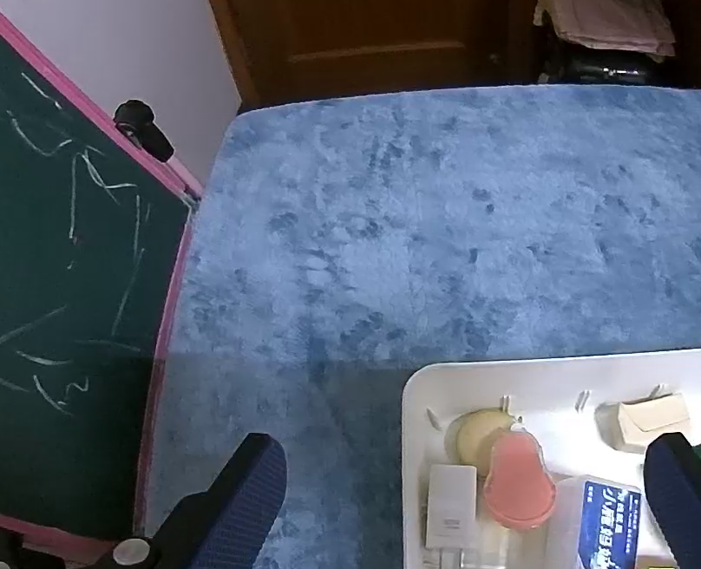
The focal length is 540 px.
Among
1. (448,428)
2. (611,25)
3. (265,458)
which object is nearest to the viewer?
(265,458)

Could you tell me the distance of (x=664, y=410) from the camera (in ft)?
1.114

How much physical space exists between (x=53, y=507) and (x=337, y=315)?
354mm

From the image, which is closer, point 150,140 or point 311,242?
point 311,242

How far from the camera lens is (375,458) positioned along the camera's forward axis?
380mm

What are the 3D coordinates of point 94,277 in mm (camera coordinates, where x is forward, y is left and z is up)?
(570, 300, 9)

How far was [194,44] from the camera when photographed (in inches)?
50.72

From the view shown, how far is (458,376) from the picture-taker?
1.078ft

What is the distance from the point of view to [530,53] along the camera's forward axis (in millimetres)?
1366

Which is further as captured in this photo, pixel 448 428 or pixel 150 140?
pixel 150 140

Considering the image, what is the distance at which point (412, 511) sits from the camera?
28.2cm

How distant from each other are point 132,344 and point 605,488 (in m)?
0.528

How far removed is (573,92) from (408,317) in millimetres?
351

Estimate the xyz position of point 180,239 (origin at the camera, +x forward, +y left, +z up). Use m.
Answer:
(0.715, 0.239, 0.062)

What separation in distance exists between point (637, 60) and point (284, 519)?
1.115 m

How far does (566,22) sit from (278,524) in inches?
42.29

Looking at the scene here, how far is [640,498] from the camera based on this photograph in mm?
294

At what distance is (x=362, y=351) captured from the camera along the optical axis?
0.430 metres

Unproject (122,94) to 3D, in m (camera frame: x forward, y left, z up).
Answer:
(1.019, 0.502, 0.396)

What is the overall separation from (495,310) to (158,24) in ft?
3.611

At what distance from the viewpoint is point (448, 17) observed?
1347 mm

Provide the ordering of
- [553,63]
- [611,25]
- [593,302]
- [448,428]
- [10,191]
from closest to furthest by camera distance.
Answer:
[448,428] < [593,302] < [10,191] < [611,25] < [553,63]

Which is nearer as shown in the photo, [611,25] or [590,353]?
[590,353]
